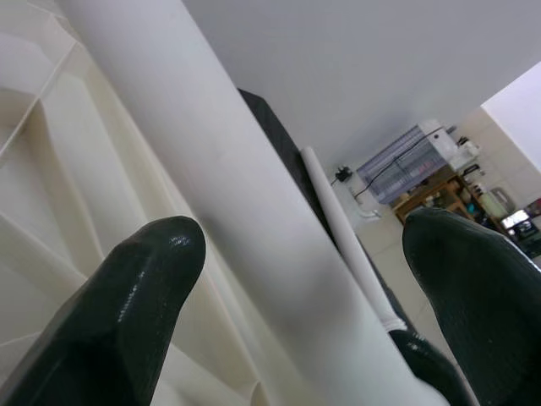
[INFO] depth at point (429, 220): 90 millimetres
[INFO] point (175, 63) range from camera: 98 millimetres
[INFO] depth at point (30, 143): 229 millimetres
[INFO] farther from lens, point (63, 64) or point (216, 170): point (63, 64)
[INFO] measured depth of point (177, 47): 100 millimetres
[INFO] point (208, 177) distance to camera: 96 millimetres
[INFO] point (177, 47) distance from point (30, 143): 187 millimetres
